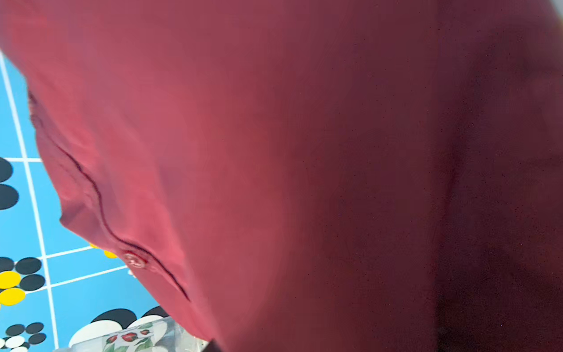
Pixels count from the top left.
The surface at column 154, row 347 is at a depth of 45.0cm.
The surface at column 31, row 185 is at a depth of 46.1cm.
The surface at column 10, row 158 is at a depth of 44.0cm.
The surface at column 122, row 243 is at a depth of 15.5cm.
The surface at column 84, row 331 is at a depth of 58.1cm.
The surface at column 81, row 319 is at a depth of 57.0cm.
